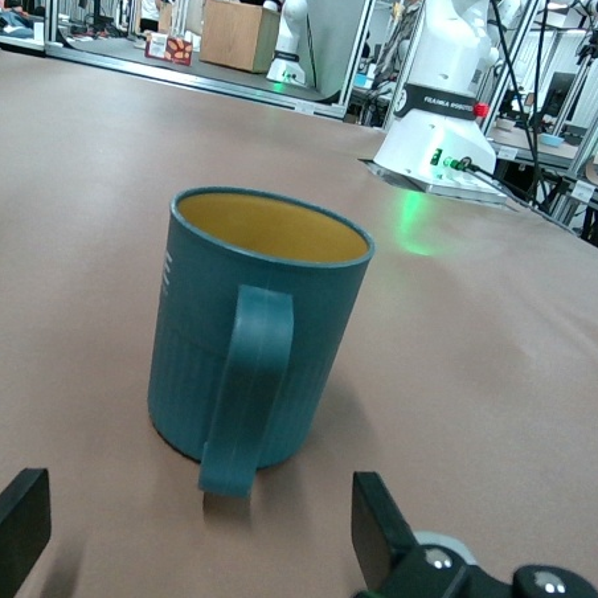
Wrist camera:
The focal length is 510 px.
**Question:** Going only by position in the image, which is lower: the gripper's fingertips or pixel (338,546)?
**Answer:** Pixel (338,546) is lower in the image.

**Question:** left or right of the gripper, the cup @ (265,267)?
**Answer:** Should be right.

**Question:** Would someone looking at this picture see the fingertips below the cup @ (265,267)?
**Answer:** Yes.

